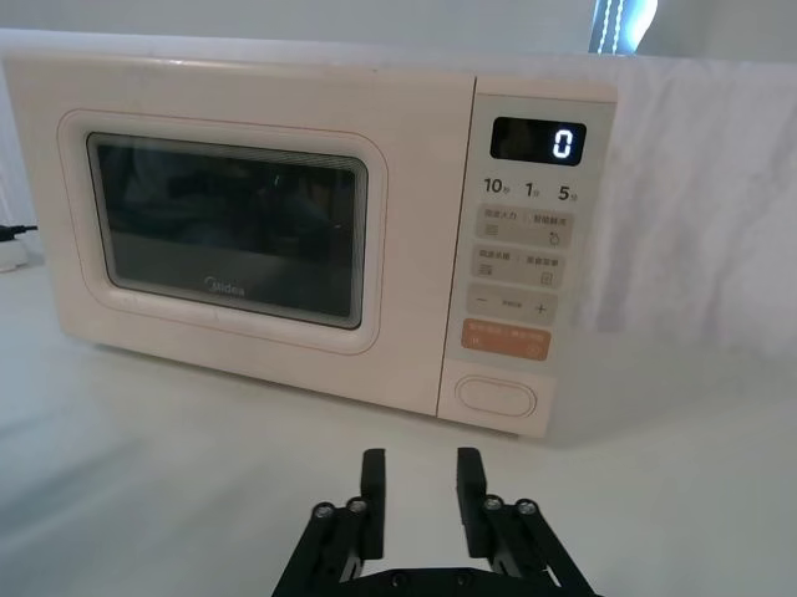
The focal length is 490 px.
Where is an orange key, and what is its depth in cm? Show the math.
Pixel: (504, 340)
Opposite edges: (462, 332), (548, 346)
Size in pixels = sqrt((548 - 462)^2 + (346 - 332)^2) = 87 px
Physical size ≈ 5.8 cm
Distance from the camera = focal length * physical size / size in pixels = 490 * 5.8 / 87 = 32.7 cm
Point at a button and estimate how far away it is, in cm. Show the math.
Pixel: (495, 397)
Opposite edges: (455, 388), (534, 404)
Size in pixels = sqrt((534 - 455)^2 + (404 - 388)^2) = 81 px
Physical size ≈ 5.6 cm
Distance from the camera = focal length * physical size / size in pixels = 490 * 5.6 / 81 = 33.9 cm
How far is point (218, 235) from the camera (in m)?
0.369
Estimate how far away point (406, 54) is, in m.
0.581
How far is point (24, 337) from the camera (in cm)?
45.7
